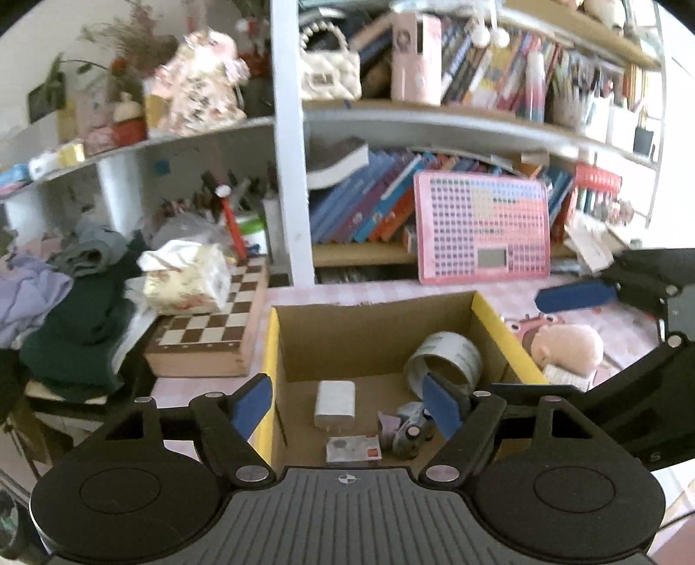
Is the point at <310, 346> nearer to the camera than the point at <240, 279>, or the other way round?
That would be the point at <310, 346>.
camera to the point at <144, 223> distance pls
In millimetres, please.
Roughly 665 mm from the viewpoint.
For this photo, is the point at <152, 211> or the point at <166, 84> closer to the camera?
That's the point at <166, 84>.
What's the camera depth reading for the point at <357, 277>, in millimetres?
It's about 645 mm away.
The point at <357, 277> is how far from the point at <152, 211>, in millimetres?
Looks like 561 mm.
